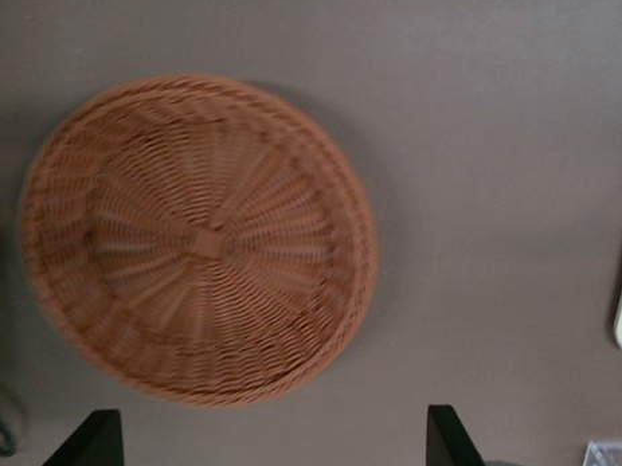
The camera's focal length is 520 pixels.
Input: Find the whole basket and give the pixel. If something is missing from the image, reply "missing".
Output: (198, 238)
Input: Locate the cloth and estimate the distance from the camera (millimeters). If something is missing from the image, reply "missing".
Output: missing
